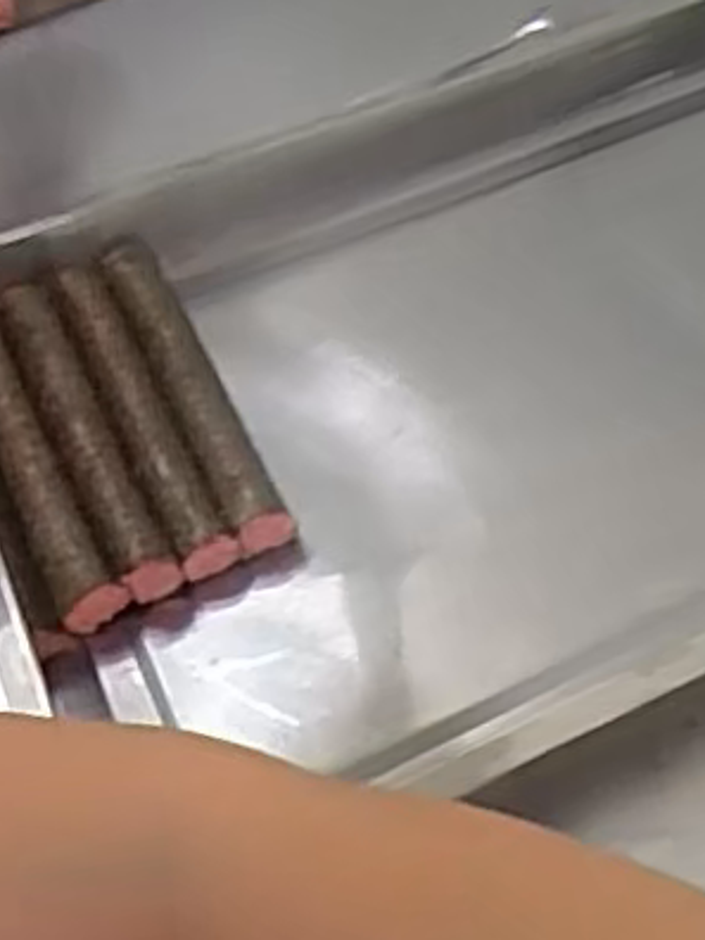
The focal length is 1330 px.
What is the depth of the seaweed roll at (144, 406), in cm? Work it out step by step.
Endpoints: (70, 267), (217, 574)
True size ≈ 15.8 cm
Size in pixels = √((217 − 70)² + (574 − 267)²) = 340 px
Depth = focal length × true size ÷ size in pixels = 1330 × 15.8 ÷ 340 = 61.8 cm
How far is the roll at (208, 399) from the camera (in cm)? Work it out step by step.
Endpoints: (117, 243), (275, 549)
True size ≈ 16.2 cm
Size in pixels = √((275 − 117)² + (549 − 243)²) = 344 px
Depth = focal length × true size ÷ size in pixels = 1330 × 16.2 ÷ 344 = 62.6 cm
